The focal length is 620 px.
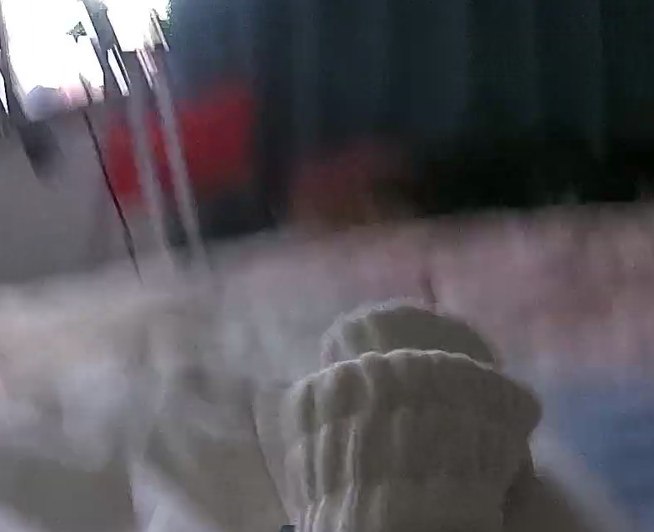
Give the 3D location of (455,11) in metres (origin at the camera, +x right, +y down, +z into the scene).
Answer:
(0.323, -0.685, 1.532)

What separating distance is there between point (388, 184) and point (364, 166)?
0.222 m

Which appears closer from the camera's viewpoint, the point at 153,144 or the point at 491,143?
the point at 153,144

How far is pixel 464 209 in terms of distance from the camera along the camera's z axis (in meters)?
1.301

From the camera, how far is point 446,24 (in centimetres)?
153.9

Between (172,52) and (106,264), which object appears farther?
(172,52)

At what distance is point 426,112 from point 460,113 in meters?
0.088

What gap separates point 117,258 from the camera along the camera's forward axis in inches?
48.42

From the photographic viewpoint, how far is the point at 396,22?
5.034 feet

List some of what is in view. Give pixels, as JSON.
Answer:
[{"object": "blurred bed", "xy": [637, 286]}]

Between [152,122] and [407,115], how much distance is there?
69.0 cm

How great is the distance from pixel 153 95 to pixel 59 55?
751 millimetres

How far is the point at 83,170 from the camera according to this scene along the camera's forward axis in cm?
163.9

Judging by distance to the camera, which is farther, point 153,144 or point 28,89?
point 28,89

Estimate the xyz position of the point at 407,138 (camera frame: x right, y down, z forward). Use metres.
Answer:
(0.204, -0.336, 1.595)

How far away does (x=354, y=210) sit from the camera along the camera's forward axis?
1386 mm

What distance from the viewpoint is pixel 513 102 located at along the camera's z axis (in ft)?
5.185

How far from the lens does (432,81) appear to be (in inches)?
61.77
